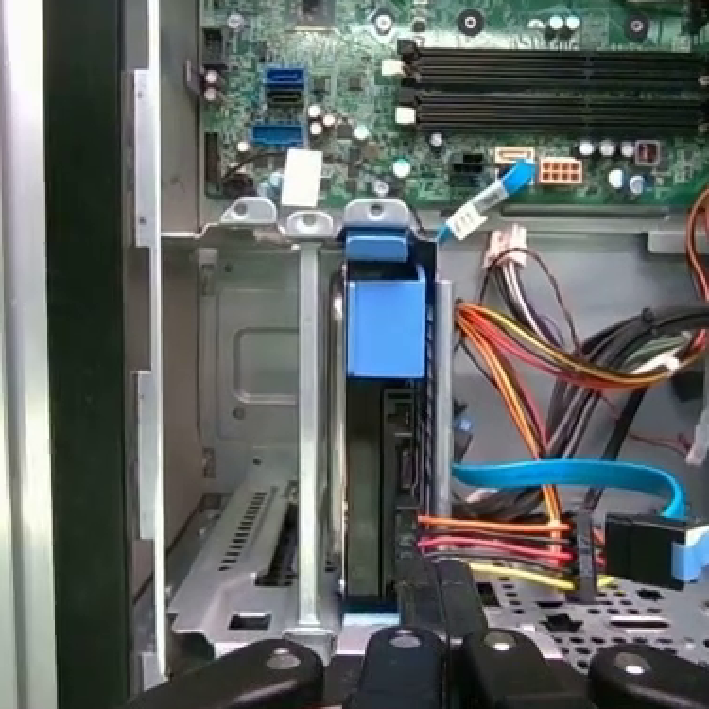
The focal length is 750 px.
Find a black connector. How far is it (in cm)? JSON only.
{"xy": [639, 539], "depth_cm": 15.8}
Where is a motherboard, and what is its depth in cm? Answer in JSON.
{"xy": [420, 17], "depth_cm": 33.4}
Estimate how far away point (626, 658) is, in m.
0.108
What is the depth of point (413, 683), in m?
0.099
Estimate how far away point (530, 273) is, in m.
0.353
